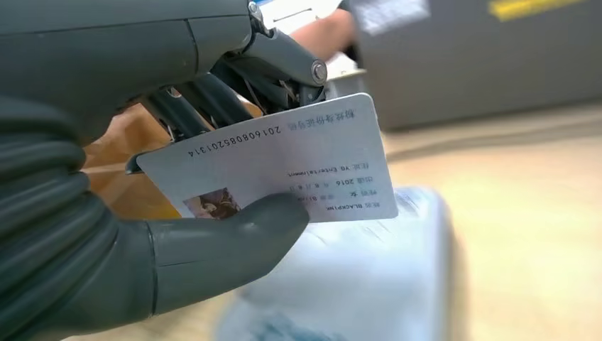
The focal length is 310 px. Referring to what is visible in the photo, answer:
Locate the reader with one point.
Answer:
(370, 278)

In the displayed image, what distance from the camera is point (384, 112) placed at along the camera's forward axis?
1.273 feet

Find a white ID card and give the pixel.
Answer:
(284, 160)

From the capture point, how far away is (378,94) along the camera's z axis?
1.243ft
